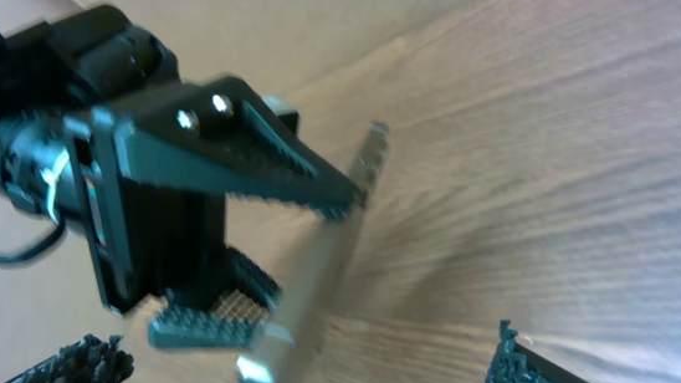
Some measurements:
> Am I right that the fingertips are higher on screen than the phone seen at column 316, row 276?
No.
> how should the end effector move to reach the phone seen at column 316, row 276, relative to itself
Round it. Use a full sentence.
From the current fingertip position, the phone seen at column 316, row 276 is reached by moving 0.00 m right, 0.00 m up and 0.03 m forward.
